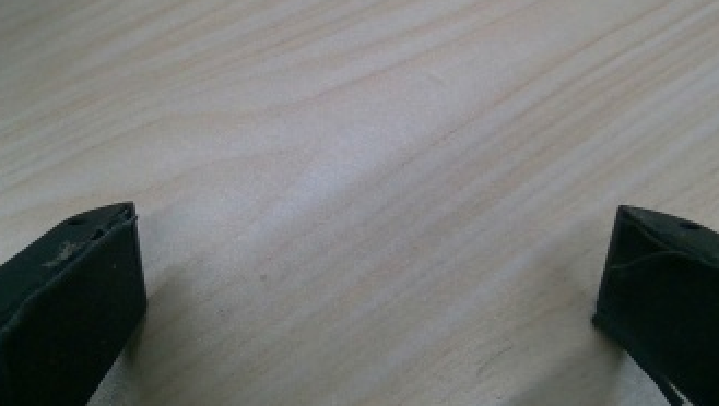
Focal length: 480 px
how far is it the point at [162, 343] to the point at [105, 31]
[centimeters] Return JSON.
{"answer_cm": 8.9}
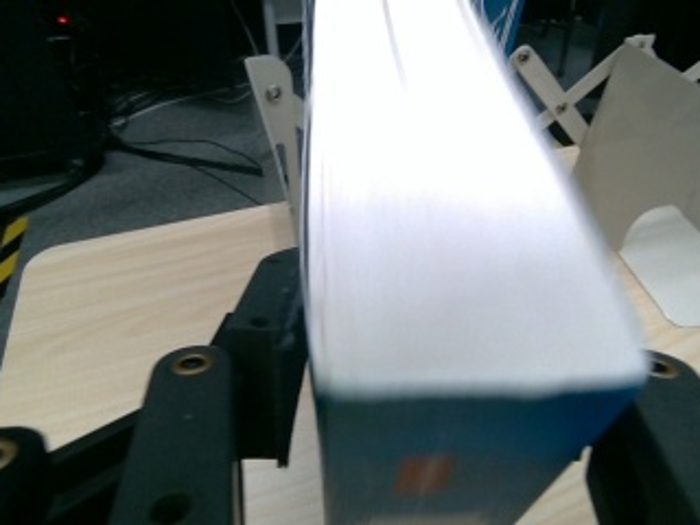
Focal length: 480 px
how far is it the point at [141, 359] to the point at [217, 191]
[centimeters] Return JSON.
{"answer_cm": 120.0}
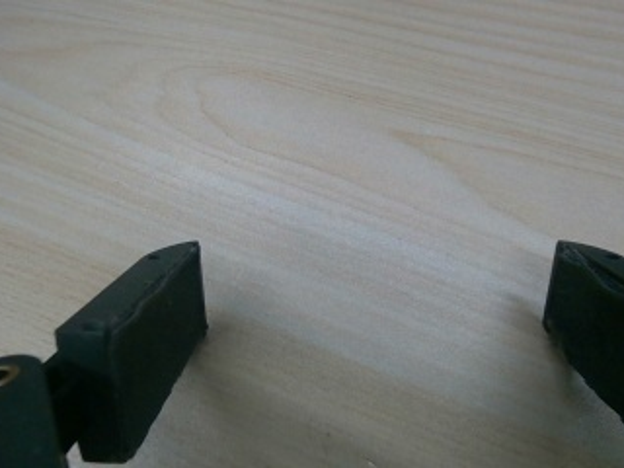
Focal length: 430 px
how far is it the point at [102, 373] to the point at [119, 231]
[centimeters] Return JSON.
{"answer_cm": 6.8}
